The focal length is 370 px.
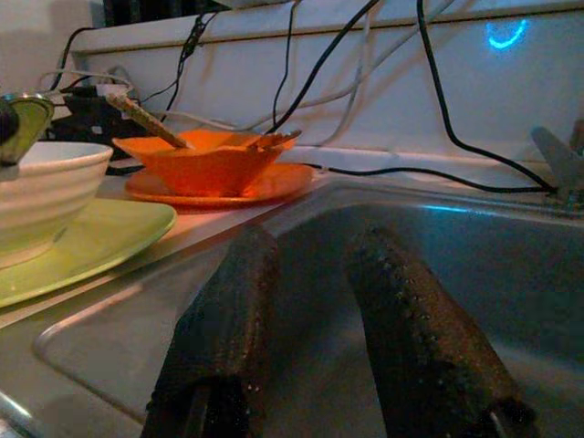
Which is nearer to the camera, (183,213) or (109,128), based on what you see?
(183,213)

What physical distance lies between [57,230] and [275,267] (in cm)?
20.8

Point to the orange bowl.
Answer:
(205, 155)

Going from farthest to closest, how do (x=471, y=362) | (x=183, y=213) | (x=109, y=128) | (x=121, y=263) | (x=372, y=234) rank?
1. (x=109, y=128)
2. (x=183, y=213)
3. (x=121, y=263)
4. (x=372, y=234)
5. (x=471, y=362)

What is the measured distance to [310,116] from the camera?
528mm

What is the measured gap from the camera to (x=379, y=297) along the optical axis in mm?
80

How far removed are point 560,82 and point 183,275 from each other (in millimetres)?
422

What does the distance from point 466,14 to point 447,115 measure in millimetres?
121

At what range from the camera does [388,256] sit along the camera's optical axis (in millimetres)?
82

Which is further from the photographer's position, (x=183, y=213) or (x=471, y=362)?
(x=183, y=213)

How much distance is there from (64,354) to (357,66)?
44.3cm

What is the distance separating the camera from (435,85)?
378mm

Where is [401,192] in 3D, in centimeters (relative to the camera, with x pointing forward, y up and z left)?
(42.2, 2.3, -12.9)

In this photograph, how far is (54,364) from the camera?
150 millimetres

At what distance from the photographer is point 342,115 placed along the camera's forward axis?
0.506 metres

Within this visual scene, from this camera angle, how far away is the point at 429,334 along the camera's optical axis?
63mm

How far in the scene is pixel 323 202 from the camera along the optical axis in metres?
0.399

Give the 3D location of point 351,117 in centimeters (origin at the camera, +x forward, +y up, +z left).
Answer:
(50.2, 13.0, -8.6)
